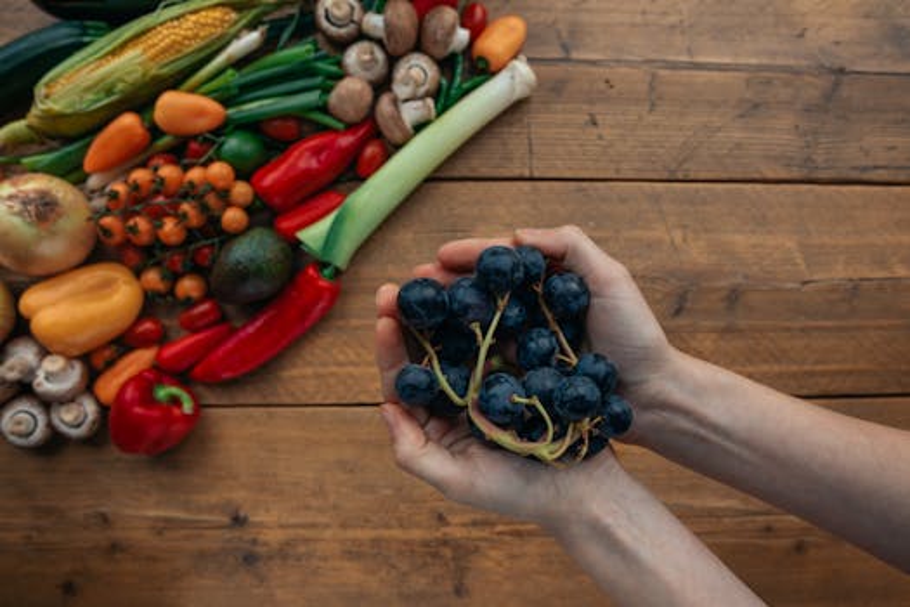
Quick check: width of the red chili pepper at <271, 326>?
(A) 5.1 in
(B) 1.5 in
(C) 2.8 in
B
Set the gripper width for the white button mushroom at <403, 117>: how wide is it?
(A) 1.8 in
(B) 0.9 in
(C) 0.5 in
A
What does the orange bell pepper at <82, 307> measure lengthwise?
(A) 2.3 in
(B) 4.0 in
B
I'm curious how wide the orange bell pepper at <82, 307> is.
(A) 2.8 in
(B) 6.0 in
A
